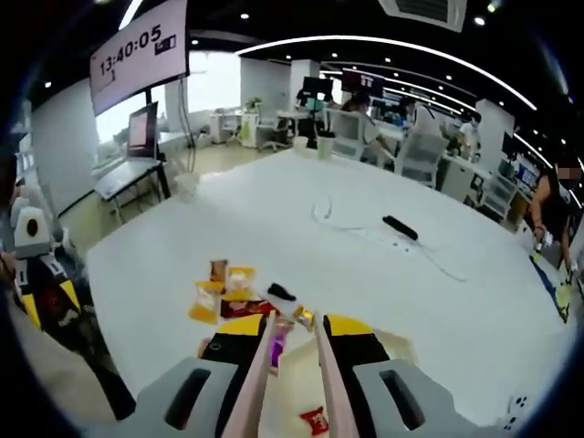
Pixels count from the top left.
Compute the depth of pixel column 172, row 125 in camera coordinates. Pixel column 172, row 125 sits about 3245 mm away.
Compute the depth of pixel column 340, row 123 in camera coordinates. Pixel column 340, row 123 sits about 1754 mm away.
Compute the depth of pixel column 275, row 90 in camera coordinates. Pixel column 275, row 90 sits about 4917 mm away.
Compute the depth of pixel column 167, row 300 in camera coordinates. Pixel column 167, row 300 sits about 281 mm away.
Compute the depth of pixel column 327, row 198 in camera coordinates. Pixel column 327, row 198 sits about 602 mm away.
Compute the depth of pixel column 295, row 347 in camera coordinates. Pixel column 295, row 347 sits about 246 mm away.
